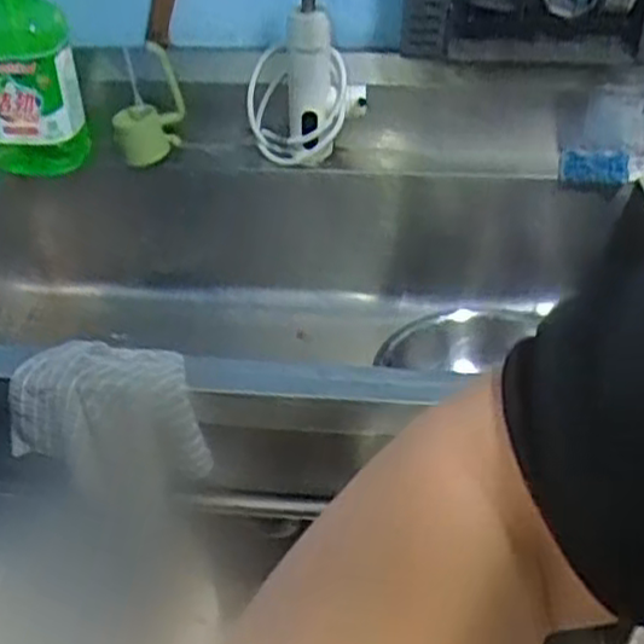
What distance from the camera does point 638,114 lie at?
1208mm

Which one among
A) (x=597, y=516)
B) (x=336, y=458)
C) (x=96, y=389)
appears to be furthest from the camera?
(x=336, y=458)

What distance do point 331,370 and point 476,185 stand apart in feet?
1.713

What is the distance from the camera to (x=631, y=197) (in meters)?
1.107

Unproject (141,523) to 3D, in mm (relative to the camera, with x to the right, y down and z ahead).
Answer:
(-204, 228, 928)

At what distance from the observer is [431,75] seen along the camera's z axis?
131.3 cm

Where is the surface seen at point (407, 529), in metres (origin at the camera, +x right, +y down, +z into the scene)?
(0.026, 0.062, 0.249)

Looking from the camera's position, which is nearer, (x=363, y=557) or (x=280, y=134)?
(x=363, y=557)

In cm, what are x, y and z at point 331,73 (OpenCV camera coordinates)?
(1.4, -39.9, 140.2)

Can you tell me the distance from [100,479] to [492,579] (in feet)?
2.389

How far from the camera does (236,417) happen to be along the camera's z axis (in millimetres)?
836

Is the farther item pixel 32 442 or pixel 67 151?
pixel 67 151

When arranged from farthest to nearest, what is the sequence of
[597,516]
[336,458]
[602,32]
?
1. [602,32]
2. [336,458]
3. [597,516]

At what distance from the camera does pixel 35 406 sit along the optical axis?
0.852 m

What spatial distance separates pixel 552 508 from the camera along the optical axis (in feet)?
0.778

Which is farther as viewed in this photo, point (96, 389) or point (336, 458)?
point (336, 458)

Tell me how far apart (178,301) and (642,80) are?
78.1 cm

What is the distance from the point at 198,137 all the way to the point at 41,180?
30.0cm

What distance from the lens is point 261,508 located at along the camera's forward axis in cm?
102.1

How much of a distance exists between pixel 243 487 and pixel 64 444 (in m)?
0.237

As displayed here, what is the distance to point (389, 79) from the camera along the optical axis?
1.349 metres

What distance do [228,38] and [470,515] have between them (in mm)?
1502

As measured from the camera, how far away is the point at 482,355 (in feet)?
3.888
